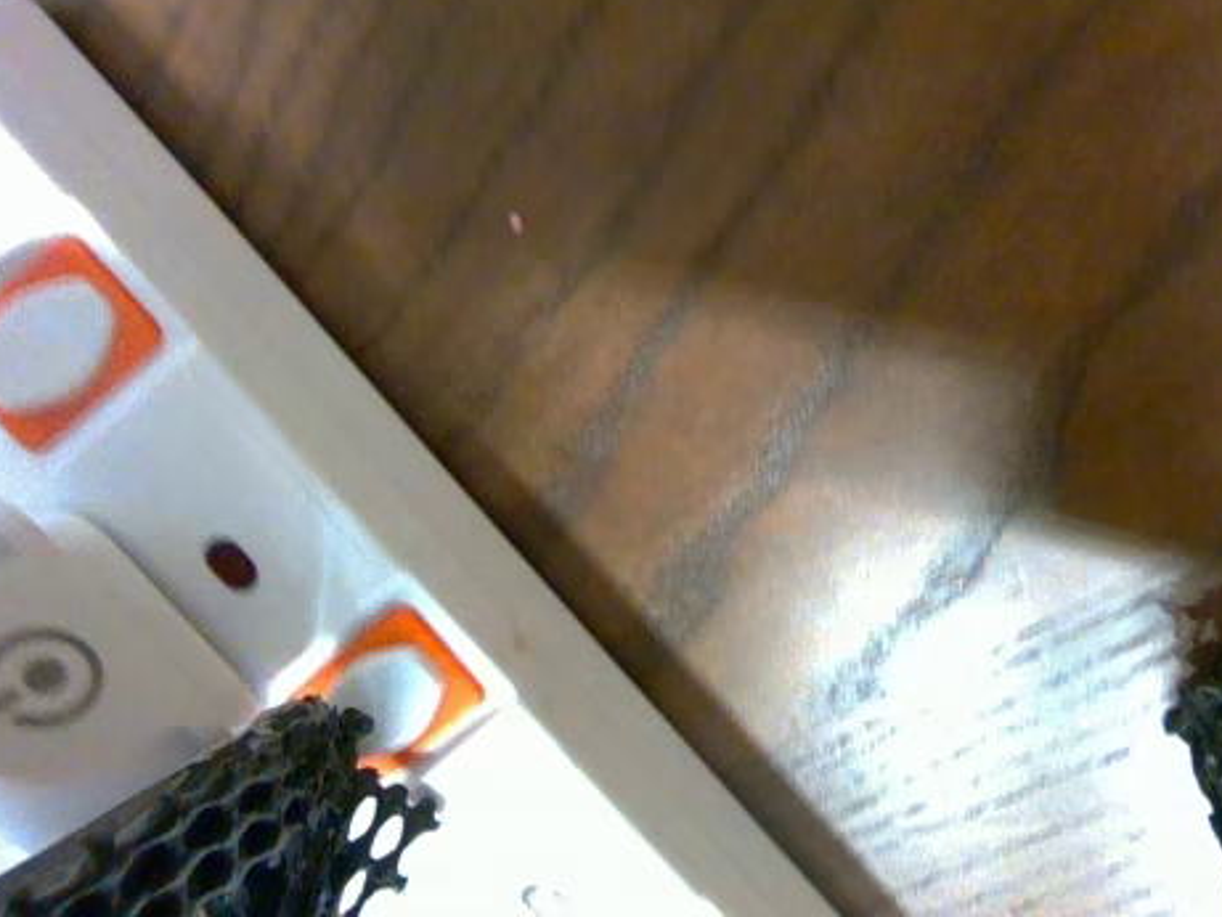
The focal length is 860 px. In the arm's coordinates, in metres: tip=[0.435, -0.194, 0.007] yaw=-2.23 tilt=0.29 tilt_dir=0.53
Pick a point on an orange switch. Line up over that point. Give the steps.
Orange switch: pixel (62, 335)
Where the gripper would land: (775, 664)
Offset right in the picture: about -0.074 m
Offset up in the picture: about 0.044 m
Picture right, in the arm's axes = (cos(yaw), sin(yaw)) = (cos(-2.23), sin(-2.23)) = (-0.612, -0.790)
Picture up, in the arm's axes = (-sin(yaw), cos(yaw)) = (0.790, -0.612)
Move = offset right * picture right + offset up * picture up = -0.074 * (-0.612, -0.790) + 0.044 * (0.790, -0.612) = (0.080, 0.032) m
Goal = tip + move = (0.435, -0.194) + (0.080, 0.032) = (0.515, -0.162) m
Length of the move = sqrt(0.080^2 + 0.032^2) = 0.086 m
Lined up before moving (within 0.02 m)? 0.086 >= 0.02, so no
